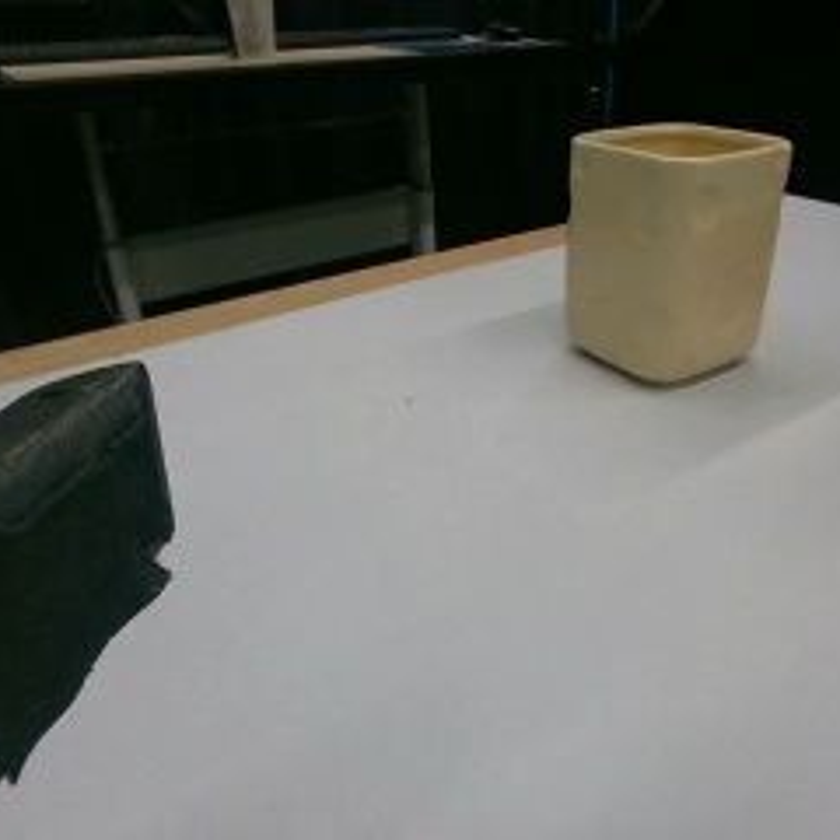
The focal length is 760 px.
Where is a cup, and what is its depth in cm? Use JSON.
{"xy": [673, 183], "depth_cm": 32.2}
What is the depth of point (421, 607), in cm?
24.5
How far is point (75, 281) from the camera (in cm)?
166.0
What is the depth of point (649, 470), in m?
0.32
